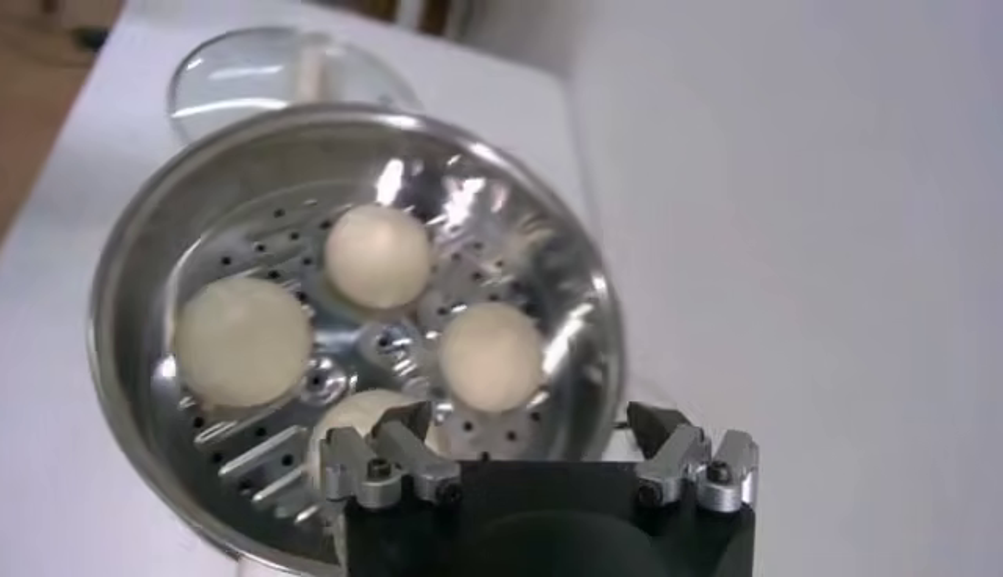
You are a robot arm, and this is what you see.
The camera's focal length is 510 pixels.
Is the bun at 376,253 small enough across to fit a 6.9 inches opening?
Yes

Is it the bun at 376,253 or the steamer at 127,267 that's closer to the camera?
The nearer one is the steamer.

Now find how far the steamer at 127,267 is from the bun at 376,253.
About 5.4 inches, straight-line.

